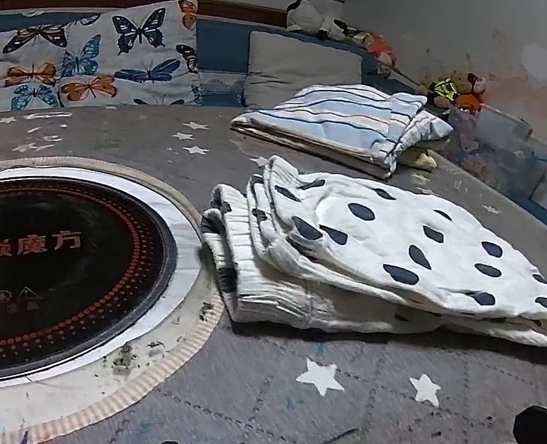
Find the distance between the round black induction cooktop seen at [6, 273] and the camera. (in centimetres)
25.7 cm.
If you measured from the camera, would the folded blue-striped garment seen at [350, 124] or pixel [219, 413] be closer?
Pixel [219, 413].
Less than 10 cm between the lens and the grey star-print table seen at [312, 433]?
Nope.
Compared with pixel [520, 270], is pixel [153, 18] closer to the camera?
Nope.
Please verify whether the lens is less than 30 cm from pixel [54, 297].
Yep.
